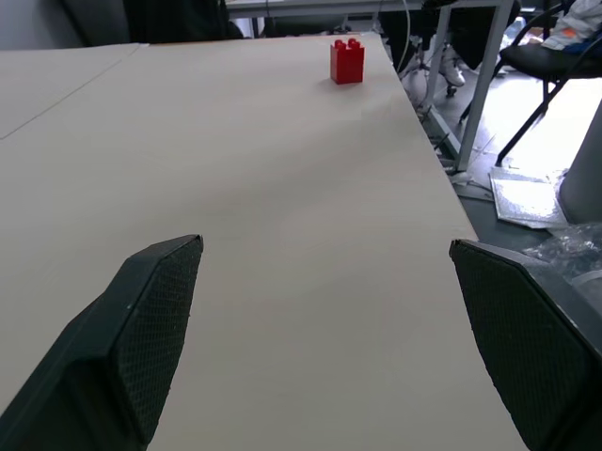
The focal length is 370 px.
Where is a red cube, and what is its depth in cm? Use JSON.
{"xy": [345, 56], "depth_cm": 42.7}
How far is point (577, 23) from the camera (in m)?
1.131
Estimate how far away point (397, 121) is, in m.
0.351
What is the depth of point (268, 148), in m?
0.323
